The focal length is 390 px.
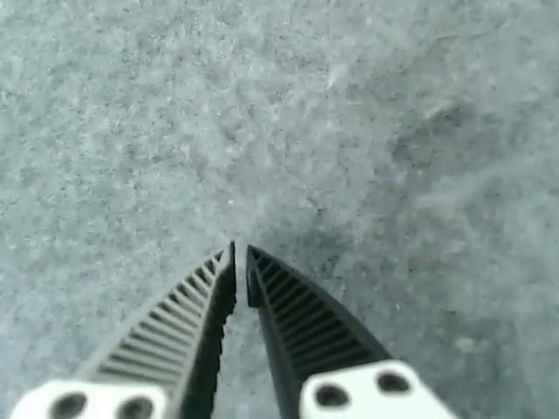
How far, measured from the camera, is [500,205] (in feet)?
0.499

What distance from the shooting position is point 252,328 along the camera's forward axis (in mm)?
149

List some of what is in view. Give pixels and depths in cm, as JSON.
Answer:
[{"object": "white mount", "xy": [376, 394], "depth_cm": 7.3}, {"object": "worktop", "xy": [158, 105], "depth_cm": 17.2}]

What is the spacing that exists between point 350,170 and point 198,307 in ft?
0.284

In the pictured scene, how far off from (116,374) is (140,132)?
4.52 inches

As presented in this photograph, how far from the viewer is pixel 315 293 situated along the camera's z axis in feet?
0.345

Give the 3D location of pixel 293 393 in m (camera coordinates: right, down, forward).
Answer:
(0.003, 0.035, 0.078)

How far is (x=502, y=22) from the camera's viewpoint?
16.6 cm

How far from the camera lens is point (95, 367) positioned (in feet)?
0.273

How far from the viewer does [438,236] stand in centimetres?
15.2

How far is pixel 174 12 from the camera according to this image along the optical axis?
17.9cm

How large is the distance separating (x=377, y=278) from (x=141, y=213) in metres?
0.099

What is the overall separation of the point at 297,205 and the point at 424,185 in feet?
0.166

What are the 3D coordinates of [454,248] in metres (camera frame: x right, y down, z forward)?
(0.067, 0.013, 0.151)

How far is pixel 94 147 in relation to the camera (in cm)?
17.1
